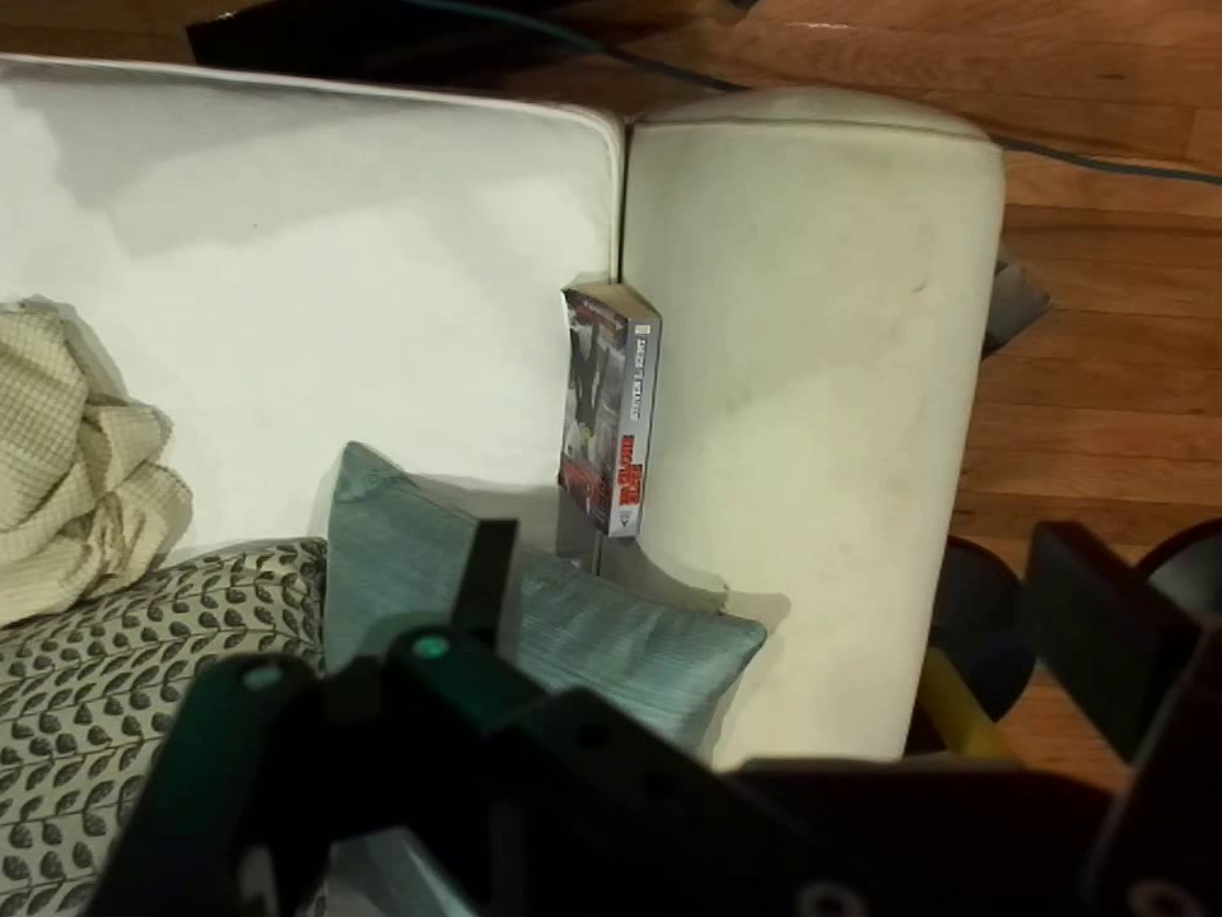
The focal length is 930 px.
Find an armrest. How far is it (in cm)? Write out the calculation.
Pixel: (812, 381)
Endpoints: (656, 423), (965, 437)
Apparent span = sqrt((965 - 656)^2 + (437 - 423)^2) = 309 px
Actual span: about 20.5 cm
Distance from the camera = focal length * actual span / apparent span = 930 * 20.5 / 309 = 61.7 cm
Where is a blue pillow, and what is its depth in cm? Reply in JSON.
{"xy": [596, 623], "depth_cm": 62.5}
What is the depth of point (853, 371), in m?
0.58
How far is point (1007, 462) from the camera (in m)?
1.29
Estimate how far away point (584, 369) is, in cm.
73.3
